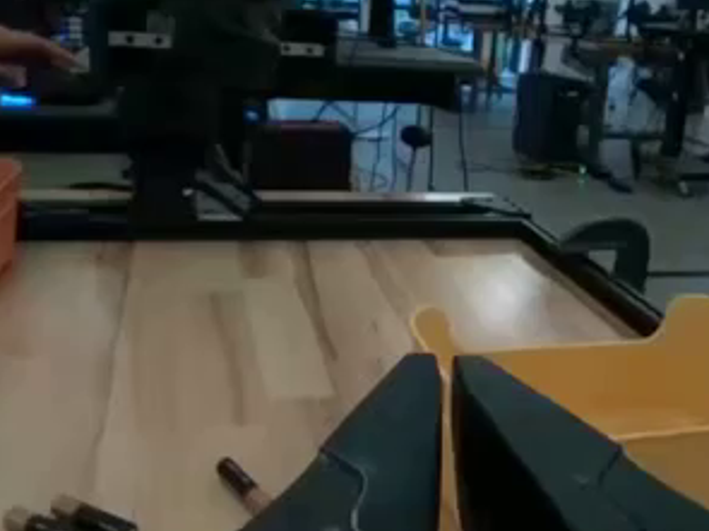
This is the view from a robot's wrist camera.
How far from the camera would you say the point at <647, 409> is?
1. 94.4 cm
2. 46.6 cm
2

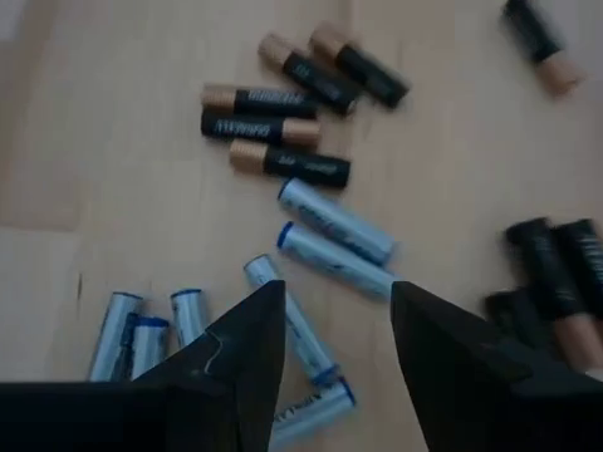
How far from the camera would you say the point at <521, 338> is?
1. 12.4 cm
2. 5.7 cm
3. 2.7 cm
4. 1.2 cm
1

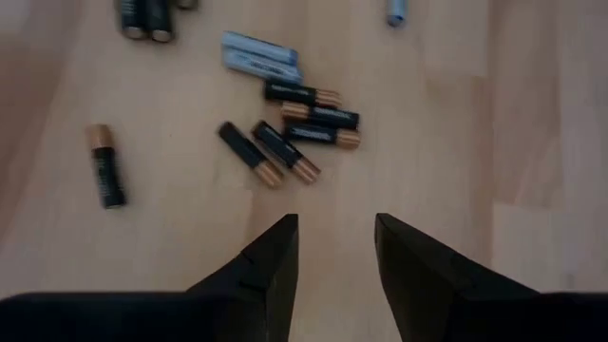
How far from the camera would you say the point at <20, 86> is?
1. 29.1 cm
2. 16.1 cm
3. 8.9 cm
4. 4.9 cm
2

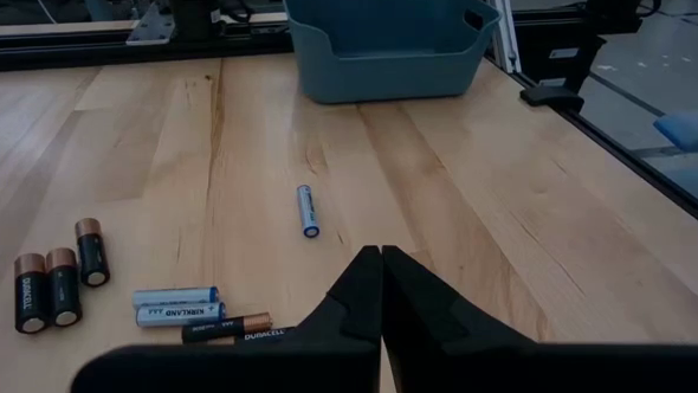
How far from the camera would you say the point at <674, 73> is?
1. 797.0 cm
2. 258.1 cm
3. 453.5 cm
2

